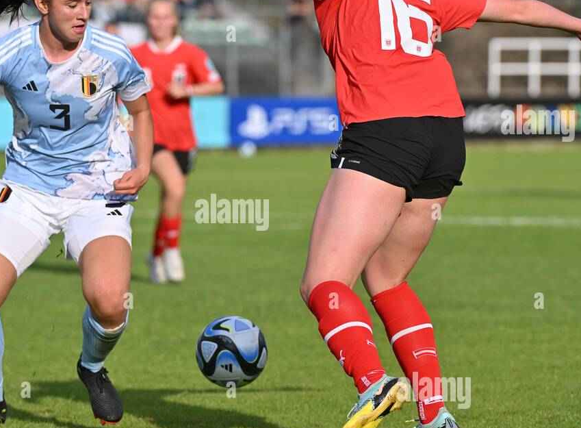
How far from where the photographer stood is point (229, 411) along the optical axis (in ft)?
21.6

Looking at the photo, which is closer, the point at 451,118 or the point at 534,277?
the point at 451,118

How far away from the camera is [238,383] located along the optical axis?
636 cm

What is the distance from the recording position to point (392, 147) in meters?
5.04

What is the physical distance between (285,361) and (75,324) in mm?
2048

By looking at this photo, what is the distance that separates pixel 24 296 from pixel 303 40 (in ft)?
71.5

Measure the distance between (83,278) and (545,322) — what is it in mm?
4367

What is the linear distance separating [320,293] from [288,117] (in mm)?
24219

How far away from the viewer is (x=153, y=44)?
1201cm

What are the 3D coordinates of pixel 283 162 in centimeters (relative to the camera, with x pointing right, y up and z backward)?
(-14, 103, -2533)

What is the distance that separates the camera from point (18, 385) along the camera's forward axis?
7.16 meters

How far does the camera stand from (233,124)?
2837cm

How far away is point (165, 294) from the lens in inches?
419

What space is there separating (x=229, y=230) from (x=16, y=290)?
5.06 meters

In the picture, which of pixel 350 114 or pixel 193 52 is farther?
pixel 193 52

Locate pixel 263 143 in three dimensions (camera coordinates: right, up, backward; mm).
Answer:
(-626, 1609, -28877)

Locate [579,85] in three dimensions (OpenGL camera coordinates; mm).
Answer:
(7834, 3481, -34713)

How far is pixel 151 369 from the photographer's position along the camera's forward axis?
769 cm

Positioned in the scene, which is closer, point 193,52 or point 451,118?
point 451,118

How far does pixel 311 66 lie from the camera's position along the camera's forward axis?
31.2 meters

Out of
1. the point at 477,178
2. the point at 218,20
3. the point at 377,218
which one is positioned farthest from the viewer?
the point at 218,20

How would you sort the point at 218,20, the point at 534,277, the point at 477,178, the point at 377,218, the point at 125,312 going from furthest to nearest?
the point at 218,20 → the point at 477,178 → the point at 534,277 → the point at 125,312 → the point at 377,218

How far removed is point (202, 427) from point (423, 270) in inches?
235
